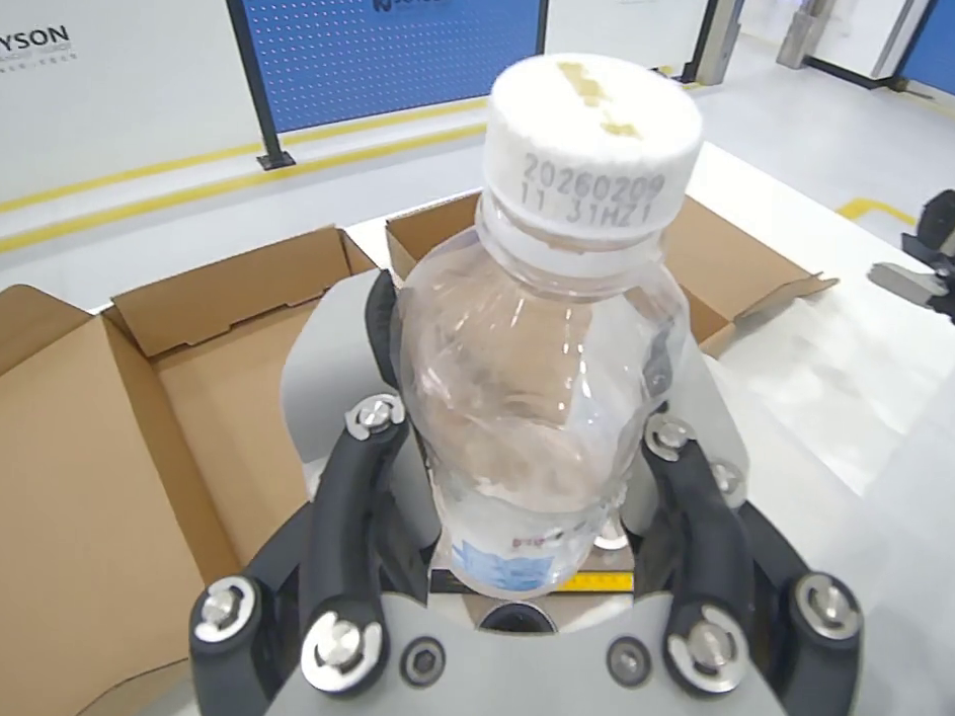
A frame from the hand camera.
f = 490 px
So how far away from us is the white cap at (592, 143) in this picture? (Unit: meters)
The range from the camera to the white cap at (592, 143) is 0.067 m.
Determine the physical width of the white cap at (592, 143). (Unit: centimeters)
The white cap at (592, 143) is approximately 3.2 cm in width.
